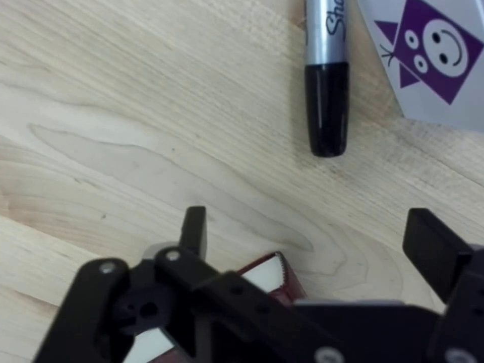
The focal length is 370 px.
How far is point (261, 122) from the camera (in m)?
0.21
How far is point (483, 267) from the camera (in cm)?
10.8
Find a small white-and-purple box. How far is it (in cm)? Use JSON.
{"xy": [467, 49], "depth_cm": 14.3}
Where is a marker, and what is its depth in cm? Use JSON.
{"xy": [326, 49], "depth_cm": 18.7}
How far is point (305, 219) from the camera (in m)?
0.23
